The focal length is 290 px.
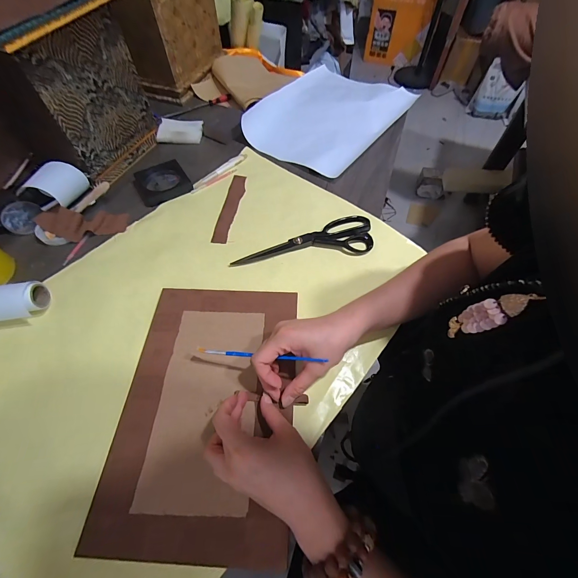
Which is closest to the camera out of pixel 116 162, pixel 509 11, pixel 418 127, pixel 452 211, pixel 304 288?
pixel 304 288

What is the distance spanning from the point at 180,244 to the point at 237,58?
0.659 meters

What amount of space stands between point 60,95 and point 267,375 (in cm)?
54.3

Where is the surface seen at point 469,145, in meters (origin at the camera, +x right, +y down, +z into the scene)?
(1.099, -0.871, 1.759)

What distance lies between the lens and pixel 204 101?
752mm

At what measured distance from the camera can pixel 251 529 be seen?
291 millimetres

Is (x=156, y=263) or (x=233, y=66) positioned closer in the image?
(x=156, y=263)

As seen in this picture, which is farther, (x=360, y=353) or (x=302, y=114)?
(x=302, y=114)

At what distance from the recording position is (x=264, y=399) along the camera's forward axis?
34.8 centimetres

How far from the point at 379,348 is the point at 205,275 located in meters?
0.286

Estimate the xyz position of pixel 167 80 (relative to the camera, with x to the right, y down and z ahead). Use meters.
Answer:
(-0.322, -0.550, 0.764)

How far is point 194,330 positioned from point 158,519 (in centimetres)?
21.0

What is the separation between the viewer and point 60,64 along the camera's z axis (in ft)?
1.450

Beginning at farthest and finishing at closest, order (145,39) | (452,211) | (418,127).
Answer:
(418,127) → (452,211) → (145,39)

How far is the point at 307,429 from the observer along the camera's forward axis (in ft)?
1.125

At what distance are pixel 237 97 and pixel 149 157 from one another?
0.271 m

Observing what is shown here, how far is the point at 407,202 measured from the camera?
1.545 m

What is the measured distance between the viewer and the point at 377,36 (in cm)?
210.9

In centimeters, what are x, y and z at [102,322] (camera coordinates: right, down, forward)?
(-26.9, 4.8, 41.7)

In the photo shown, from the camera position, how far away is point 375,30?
81.47 inches

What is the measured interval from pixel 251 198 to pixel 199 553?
20.31 inches

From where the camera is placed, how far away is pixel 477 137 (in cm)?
182.0

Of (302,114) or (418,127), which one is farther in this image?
(418,127)
